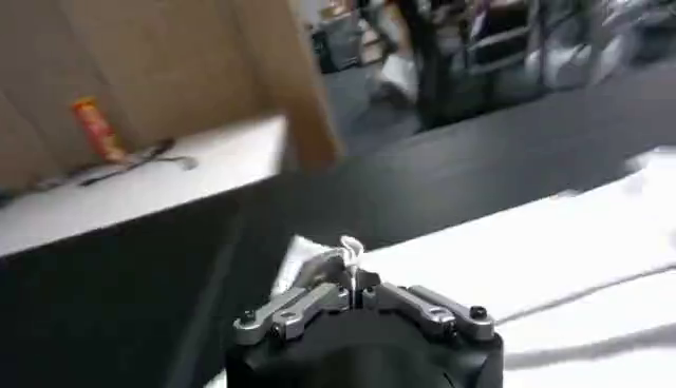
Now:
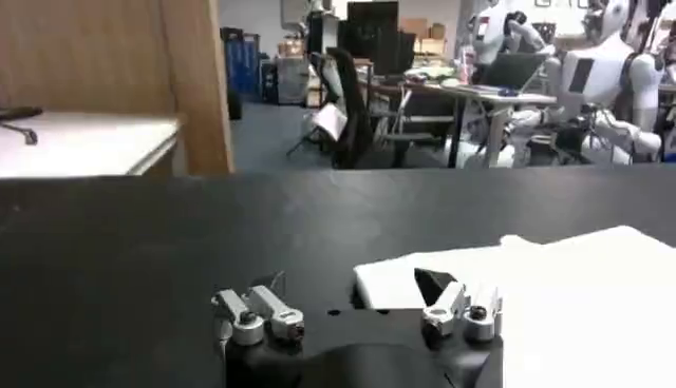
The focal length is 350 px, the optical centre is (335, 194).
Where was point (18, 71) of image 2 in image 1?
[147, 112]
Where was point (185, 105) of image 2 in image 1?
[279, 100]
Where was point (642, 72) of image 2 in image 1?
out of view
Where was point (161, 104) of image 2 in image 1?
[256, 105]
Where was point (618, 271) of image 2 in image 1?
out of view
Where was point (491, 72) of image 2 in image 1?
out of view
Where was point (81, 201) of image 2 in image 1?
[268, 203]
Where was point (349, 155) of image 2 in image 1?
[433, 103]
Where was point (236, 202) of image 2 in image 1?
[391, 175]
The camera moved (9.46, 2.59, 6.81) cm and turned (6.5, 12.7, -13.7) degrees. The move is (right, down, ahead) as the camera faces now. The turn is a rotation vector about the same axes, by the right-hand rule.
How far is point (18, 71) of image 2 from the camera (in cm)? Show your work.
In image 1: (147, 112)
Lens distortion: small
With the camera's turn undone = (147, 112) rotated by (-6.5, -12.7, 13.7) degrees = (65, 87)
Parallax in x = 65 - 18 = 47 px
Pixels from centre = 65 - 335 = -270 px
Depth = (focal length * move right - pixels from centre * move ahead) / parallax = (350 * 9.46 - (-270) * 6.81) / 47 = (3311 - (-1838.7)) / 47 = 5149.7 / 47 = 109.6 cm
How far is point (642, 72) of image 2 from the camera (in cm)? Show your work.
In image 1: out of view, so can't triangulate
Depth by eye ~ 159.1 cm
